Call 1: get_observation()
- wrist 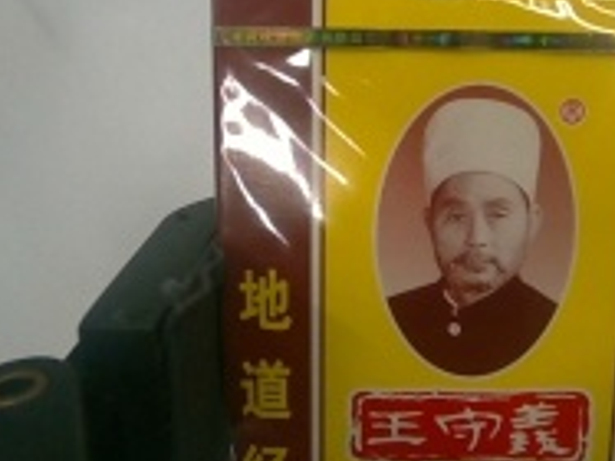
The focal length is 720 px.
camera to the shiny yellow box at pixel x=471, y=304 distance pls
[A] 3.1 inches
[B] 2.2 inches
A
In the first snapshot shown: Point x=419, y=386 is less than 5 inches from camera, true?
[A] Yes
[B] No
A
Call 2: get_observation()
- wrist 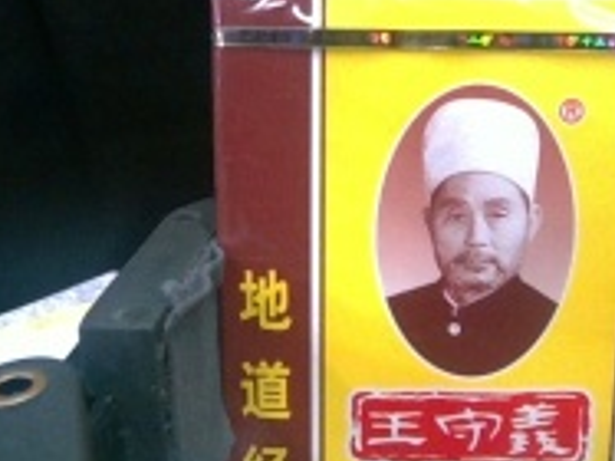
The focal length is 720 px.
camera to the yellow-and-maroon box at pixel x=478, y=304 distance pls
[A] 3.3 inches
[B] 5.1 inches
A
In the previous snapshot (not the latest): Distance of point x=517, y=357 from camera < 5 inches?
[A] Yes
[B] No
A
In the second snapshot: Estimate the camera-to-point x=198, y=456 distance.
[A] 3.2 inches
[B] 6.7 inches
A
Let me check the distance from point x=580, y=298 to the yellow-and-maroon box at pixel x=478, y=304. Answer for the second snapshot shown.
0.5 inches
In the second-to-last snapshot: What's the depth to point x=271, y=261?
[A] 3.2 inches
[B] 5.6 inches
A
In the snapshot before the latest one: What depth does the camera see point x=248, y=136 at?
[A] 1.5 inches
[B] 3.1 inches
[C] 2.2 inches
B
